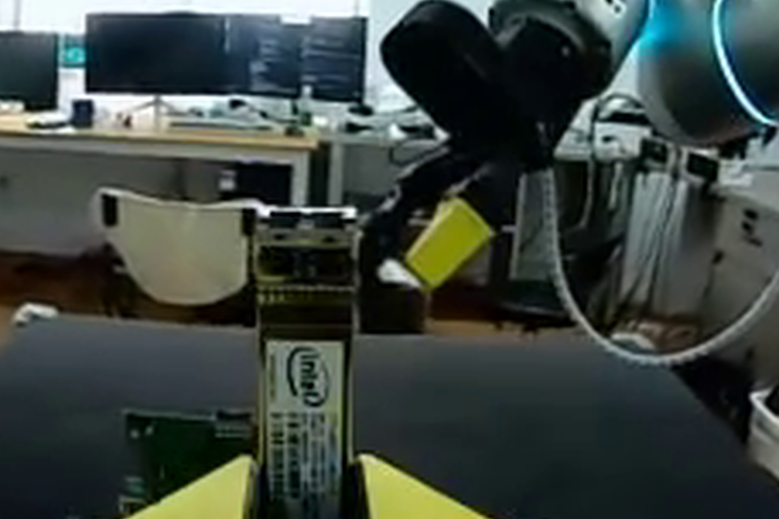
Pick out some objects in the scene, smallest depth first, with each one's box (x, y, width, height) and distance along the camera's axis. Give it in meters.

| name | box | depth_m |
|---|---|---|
| white chair | [96, 188, 164, 119] | 1.860 |
| black computer monitor | [301, 17, 68, 89] | 2.934 |
| black computer monitor | [85, 10, 144, 86] | 2.944 |
| black computer monitor | [226, 14, 78, 85] | 2.949 |

